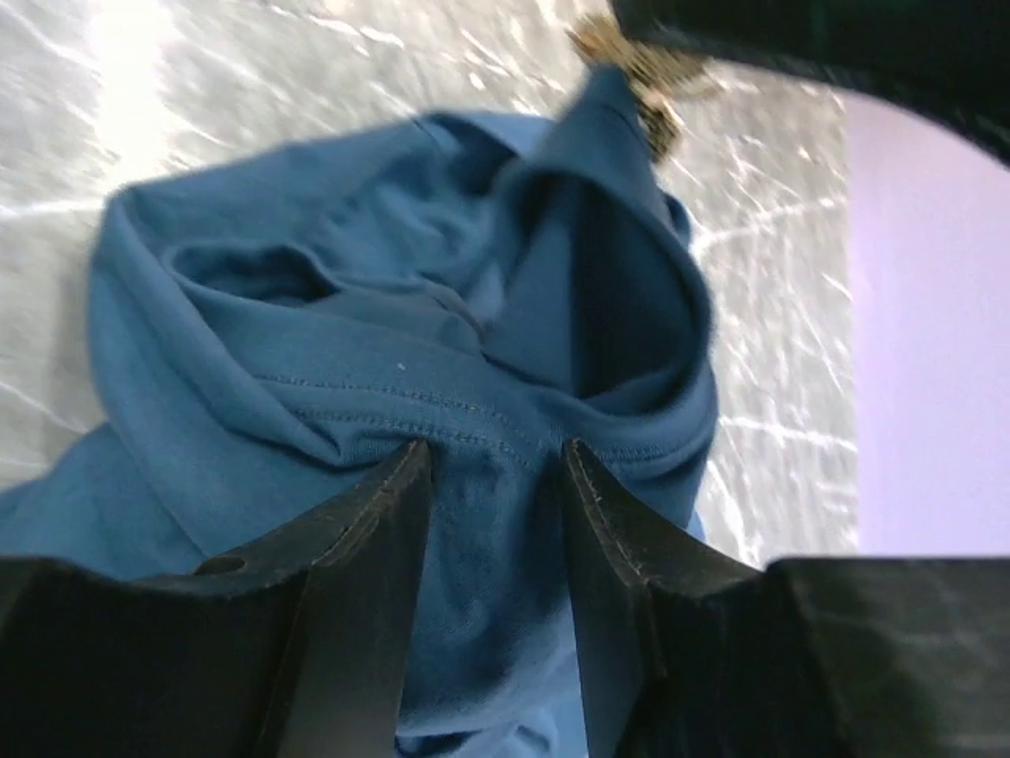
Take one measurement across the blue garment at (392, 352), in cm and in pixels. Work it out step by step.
Real size ≈ 18.3 cm
Endpoints: (107, 208), (691, 504)
Size in the image = √((691 - 107)² + (504 - 208)²) = 655 px
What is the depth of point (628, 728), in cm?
7.0
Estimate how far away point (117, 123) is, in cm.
20.8
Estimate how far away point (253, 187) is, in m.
0.22
